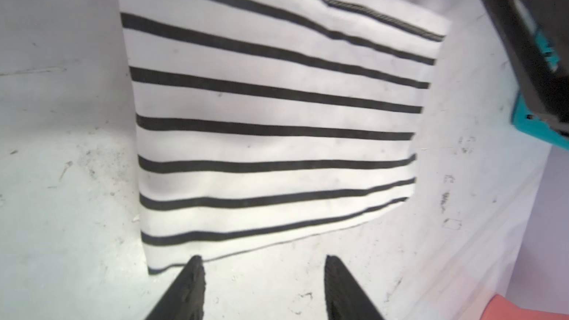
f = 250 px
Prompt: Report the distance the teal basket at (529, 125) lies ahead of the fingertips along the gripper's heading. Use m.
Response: 0.227 metres from the fingertips.

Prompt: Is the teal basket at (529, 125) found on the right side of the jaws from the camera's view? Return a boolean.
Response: true

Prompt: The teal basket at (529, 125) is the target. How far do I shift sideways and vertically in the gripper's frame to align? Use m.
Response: Move the gripper 0.339 metres to the right and 0.051 metres down.

